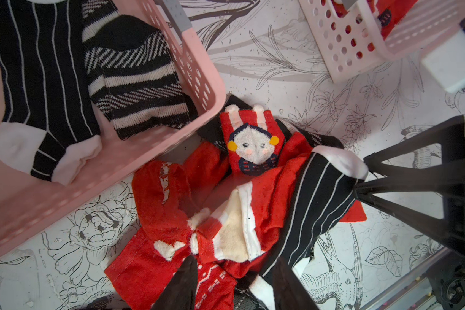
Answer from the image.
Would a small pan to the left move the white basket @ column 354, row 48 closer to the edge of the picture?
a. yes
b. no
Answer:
a
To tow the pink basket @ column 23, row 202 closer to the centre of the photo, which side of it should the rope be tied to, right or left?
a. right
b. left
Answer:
a
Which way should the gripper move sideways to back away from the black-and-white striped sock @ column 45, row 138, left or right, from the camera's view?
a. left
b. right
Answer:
b
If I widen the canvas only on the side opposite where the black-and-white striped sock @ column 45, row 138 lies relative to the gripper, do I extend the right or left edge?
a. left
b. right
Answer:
b
